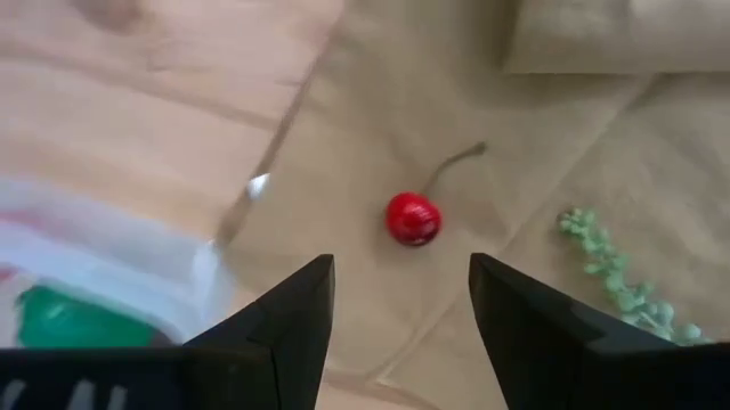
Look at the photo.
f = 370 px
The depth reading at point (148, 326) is 18.1 cm.
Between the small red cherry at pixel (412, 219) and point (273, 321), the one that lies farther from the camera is the small red cherry at pixel (412, 219).
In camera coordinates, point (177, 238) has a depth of 18.9 cm.
